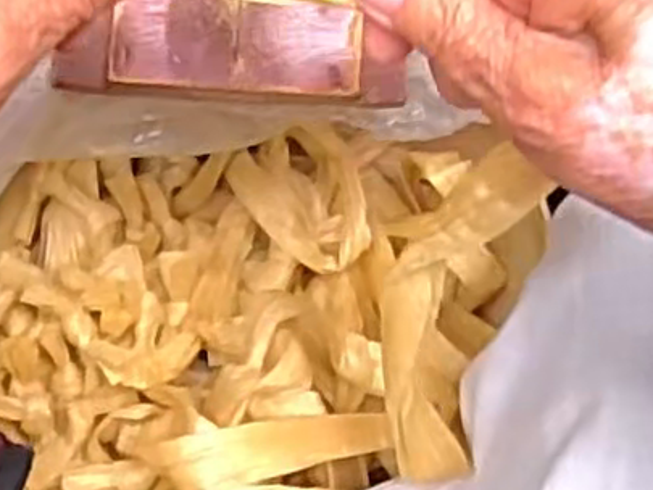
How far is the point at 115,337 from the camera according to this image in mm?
519

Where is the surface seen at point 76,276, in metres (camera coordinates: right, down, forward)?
(-0.127, 0.016, 0.530)

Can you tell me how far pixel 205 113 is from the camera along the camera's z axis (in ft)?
1.25

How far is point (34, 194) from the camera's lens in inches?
21.57

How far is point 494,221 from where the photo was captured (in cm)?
34.1

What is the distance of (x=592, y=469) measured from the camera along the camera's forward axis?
1.145 ft

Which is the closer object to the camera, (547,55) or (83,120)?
(547,55)

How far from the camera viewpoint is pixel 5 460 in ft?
1.32

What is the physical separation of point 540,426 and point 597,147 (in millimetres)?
163

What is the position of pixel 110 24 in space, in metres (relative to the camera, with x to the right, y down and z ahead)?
(-0.069, -0.071, 0.331)

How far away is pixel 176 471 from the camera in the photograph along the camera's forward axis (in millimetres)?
459

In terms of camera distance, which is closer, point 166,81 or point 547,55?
point 547,55

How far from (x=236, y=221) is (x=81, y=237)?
0.08 metres

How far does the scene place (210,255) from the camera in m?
0.53

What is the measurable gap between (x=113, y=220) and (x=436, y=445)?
0.20 m

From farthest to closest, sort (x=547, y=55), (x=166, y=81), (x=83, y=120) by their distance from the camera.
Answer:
1. (x=83, y=120)
2. (x=166, y=81)
3. (x=547, y=55)

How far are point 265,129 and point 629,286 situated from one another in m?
0.14

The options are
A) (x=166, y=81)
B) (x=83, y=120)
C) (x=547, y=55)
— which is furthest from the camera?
(x=83, y=120)

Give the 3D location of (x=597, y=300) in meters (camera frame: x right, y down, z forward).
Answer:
(0.092, 0.018, 0.380)

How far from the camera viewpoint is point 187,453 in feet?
1.50
